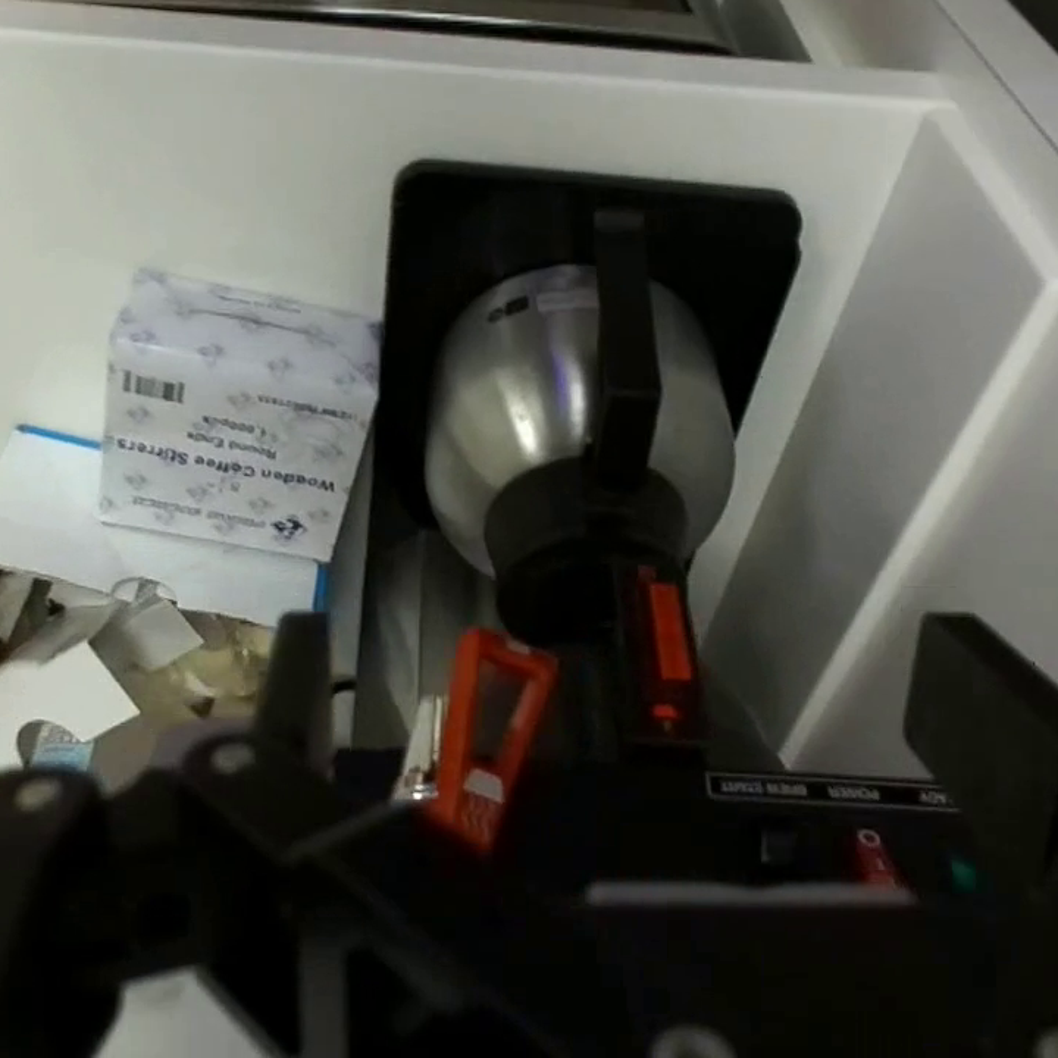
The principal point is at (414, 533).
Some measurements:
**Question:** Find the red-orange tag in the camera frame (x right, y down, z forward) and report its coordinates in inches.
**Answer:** [0.8, 2.2, 11.3]

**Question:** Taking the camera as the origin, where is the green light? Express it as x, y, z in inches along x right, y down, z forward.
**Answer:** [6.2, 3.9, 12.3]

